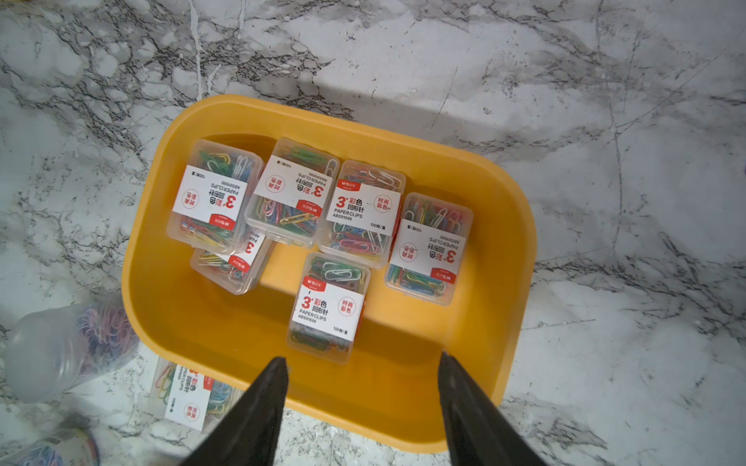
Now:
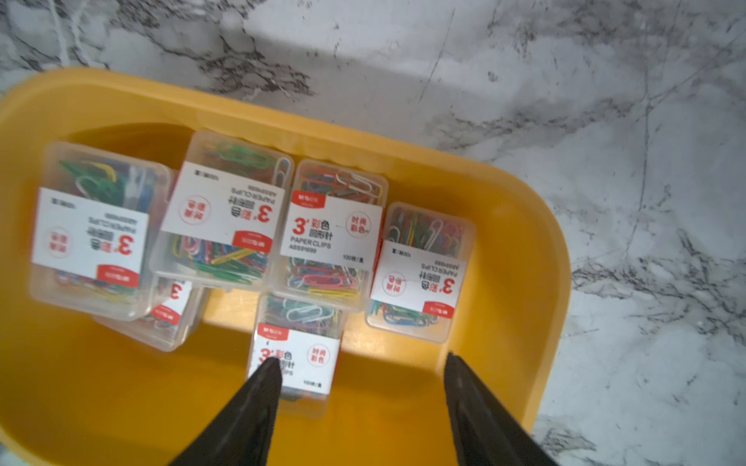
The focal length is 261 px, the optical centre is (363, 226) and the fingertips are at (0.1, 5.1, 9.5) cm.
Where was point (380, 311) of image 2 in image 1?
[397, 275]
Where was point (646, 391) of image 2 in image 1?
[653, 388]
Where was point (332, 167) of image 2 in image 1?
[366, 166]
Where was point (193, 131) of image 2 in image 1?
[276, 140]
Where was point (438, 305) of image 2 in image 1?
[443, 271]
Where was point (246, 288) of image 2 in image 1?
[302, 239]
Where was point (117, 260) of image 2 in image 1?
[224, 211]
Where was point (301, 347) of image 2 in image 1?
[334, 298]
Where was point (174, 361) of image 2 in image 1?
[235, 312]
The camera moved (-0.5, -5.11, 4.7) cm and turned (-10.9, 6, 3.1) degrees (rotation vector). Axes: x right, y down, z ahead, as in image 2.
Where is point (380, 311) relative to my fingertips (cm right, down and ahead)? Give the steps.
Match in image 1: (397, 275)
Lens distortion: small
Without the rotation = (397, 275) rotated by (10.9, -6, -3.1) degrees = (370, 223)
Disparity in y = 223 - 311 = -88 px
Pixels from centre = 223 - 226 = -3 px
Depth = (focal length × move down - pixels from centre × move ahead) / disparity = (261 × (-5.11) - (-3) × 4.7) / (-88) = (-1333.71 - (-14.1)) / (-88) = -1319.61 / (-88) = 15.0 cm
Right of the camera ≈ 1.0 cm
Down from the camera ≈ 4.6 cm
Offset = (right, down, depth) - fingertips = (1.0, 4.6, 15.0) - (0.1, 5.1, 9.5) = (0.9, -0.5, 5.5) cm
Between the fingers? no
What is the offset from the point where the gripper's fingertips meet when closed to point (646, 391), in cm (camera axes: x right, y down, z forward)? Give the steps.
Match in image 1: (653, 388)
Lens distortion: small
Without the rotation = (653, 388) rotated by (10.9, -6, -3.1) degrees = (584, 302)
Disparity in y = 302 - 391 = -89 px
Pixels from centre = 302 - 226 = 76 px
Depth = (focal length × move down - pixels from centre × move ahead) / disparity = (261 × (-5.11) - 76 × 4.7) / (-89) = (-1333.71 - 357.2) / (-89) = -1690.91 / (-89) = 19.0 cm
Right of the camera ≈ 20.7 cm
Down from the camera ≈ 11.2 cm
Offset = (right, down, depth) - fingertips = (20.7, 11.2, 19.0) - (0.1, 5.1, 9.5) = (20.6, 6.1, 9.5) cm
Between the fingers? no
